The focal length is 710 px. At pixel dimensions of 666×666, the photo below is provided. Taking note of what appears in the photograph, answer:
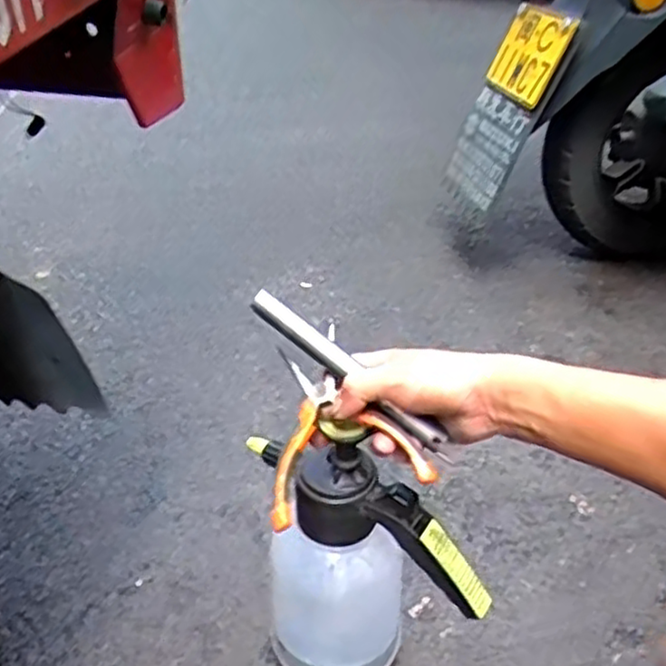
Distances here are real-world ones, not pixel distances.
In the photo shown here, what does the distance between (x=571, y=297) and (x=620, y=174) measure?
235 millimetres

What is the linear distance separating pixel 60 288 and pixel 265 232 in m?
0.396

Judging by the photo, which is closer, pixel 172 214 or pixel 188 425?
pixel 188 425

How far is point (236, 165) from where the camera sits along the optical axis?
1.670 meters

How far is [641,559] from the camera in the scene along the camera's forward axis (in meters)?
0.835

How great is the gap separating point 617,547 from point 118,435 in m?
0.656

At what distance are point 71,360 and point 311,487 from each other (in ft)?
0.709

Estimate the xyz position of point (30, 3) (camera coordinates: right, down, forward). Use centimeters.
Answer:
(-20.3, -22.1, 48.1)

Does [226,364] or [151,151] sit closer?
[226,364]

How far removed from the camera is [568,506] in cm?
89.0

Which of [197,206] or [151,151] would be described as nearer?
[197,206]

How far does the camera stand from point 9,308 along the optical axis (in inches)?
20.27

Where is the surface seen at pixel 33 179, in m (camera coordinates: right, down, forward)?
(-0.657, -0.337, 1.572)

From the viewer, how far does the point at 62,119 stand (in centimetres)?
179.1

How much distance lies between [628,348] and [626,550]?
1.365ft

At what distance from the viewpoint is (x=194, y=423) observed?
0.999 m

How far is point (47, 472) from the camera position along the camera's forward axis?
925 mm

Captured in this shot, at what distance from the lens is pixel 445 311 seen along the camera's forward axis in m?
1.214

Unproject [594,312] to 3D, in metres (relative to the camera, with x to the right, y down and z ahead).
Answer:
(0.438, -0.035, 1.193)

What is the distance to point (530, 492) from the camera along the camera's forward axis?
91.0 centimetres

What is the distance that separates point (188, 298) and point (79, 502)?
1.439ft

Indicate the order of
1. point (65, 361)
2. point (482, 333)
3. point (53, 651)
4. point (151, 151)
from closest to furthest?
point (65, 361) < point (53, 651) < point (482, 333) < point (151, 151)

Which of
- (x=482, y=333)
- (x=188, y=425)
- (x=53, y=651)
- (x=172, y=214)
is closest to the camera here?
(x=53, y=651)
